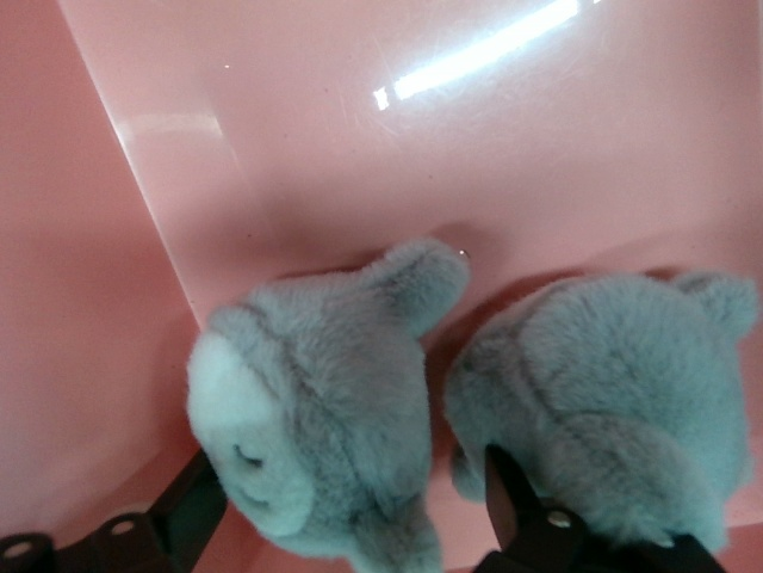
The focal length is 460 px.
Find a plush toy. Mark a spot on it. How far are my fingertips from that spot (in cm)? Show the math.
Where the fingertips would meet: at (353, 456), depth: about 16.4 cm
Plush toy: at (602, 379), depth: about 12.4 cm
Ahead = object depth - fingertip depth = 12.4 - 16.4 = -4.0 cm
Right of the fingertips: about 7.0 cm
Down from the fingertips: about -3.5 cm
Distance = sqrt(ahead^2 + right^2 + down^2) = sqrt((-4.0)^2 + 7.0^2 + (-3.5)^2) = 8.8 cm
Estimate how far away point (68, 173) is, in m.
0.15
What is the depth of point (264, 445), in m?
0.12
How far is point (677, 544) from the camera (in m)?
0.09
